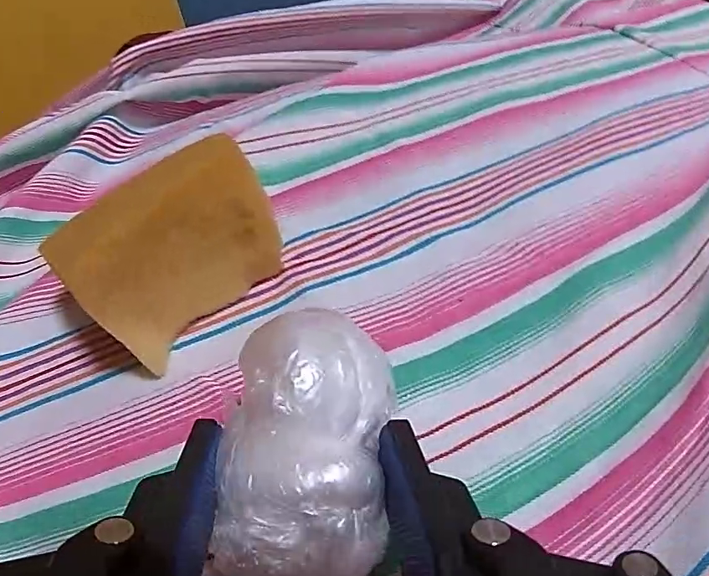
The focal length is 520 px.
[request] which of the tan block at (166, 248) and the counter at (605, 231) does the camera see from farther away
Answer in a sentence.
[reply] Between the tan block at (166, 248) and the counter at (605, 231), the one lying at greater depth is the counter.
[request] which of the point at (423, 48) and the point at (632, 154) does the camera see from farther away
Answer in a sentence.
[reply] Between the point at (423, 48) and the point at (632, 154), the one lying at greater depth is the point at (423, 48).
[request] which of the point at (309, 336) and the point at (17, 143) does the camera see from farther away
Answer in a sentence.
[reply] Between the point at (309, 336) and the point at (17, 143), the one lying at greater depth is the point at (17, 143).
